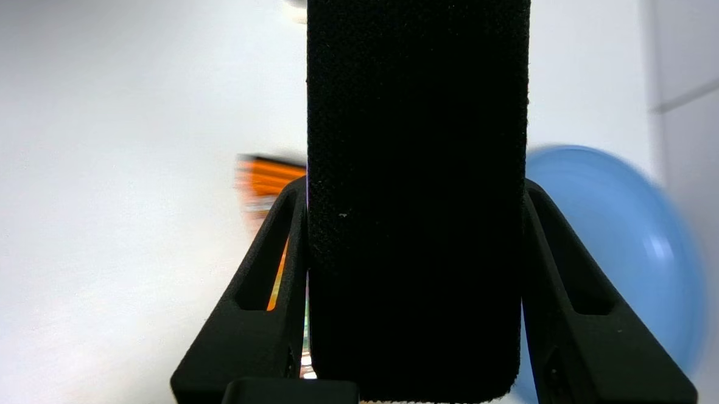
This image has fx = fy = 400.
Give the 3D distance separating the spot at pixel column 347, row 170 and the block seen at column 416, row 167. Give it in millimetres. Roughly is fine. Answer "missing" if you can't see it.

Somewhere around 16 mm.

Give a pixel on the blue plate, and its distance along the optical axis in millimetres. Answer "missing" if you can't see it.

column 620, row 246, 321 mm

